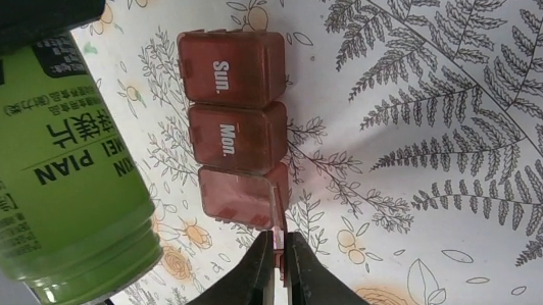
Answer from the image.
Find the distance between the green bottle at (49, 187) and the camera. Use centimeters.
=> That's 11 cm.
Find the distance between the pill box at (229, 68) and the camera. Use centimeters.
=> That's 16 cm.
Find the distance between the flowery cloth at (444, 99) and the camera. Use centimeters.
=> That's 14 cm.
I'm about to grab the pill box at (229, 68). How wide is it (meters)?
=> I'd estimate 0.03 m.
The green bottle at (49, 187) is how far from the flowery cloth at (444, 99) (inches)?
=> I'd say 5 in.
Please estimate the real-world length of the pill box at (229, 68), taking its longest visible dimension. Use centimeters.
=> Roughly 4 cm.
